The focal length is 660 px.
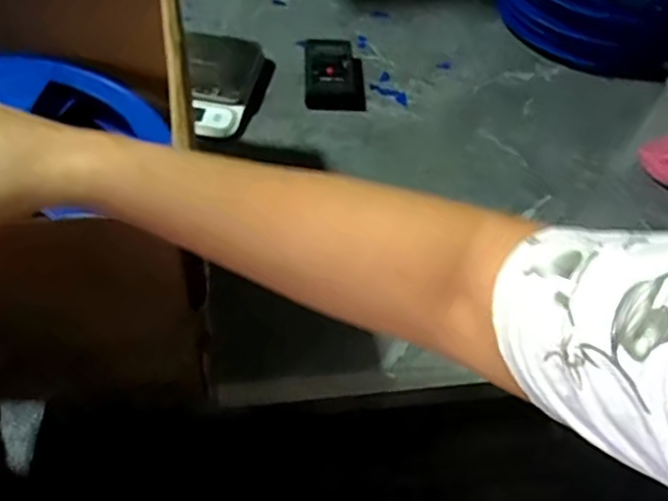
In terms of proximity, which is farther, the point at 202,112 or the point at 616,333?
the point at 202,112

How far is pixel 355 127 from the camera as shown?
923 mm

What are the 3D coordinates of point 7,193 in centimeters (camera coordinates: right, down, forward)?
(-15.0, -2.6, 30.5)

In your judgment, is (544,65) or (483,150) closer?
(483,150)

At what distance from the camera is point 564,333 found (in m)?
0.259

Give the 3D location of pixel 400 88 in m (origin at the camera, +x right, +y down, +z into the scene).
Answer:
(0.099, -0.240, 0.983)

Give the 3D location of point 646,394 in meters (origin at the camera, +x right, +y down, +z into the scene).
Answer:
(0.107, 0.049, 0.226)

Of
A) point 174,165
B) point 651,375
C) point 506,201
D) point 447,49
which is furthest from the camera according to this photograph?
point 447,49

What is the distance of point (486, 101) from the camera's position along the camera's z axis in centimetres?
99.4

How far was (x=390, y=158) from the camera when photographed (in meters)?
0.887

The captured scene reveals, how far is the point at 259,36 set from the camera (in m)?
1.077

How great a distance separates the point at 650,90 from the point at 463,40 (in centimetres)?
30.0

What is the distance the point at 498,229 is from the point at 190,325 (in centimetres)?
28.6

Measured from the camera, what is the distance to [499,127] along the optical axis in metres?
0.937

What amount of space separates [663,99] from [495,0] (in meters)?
0.321

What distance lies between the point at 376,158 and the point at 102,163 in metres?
0.604

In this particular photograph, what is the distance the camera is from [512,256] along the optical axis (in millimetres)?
303

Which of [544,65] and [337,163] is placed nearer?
[337,163]

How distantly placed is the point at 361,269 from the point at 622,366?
137 millimetres

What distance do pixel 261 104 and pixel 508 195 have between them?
1.182ft

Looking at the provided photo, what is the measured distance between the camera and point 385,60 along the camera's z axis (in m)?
1.026

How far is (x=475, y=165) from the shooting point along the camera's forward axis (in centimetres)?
87.2

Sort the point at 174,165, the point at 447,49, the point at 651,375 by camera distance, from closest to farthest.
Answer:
the point at 651,375
the point at 174,165
the point at 447,49
